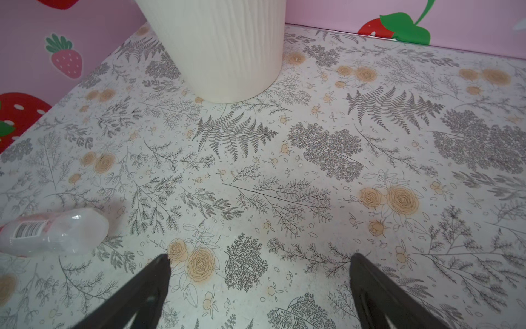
What's the sideways correction so the jaws line up with the bottle near (70, 232)? Report lengths in cm.
left: 23.1
How far into the scene is the bottle near (70, 232), counting from the camera? Report lengths in cm. Just the number.
22.6
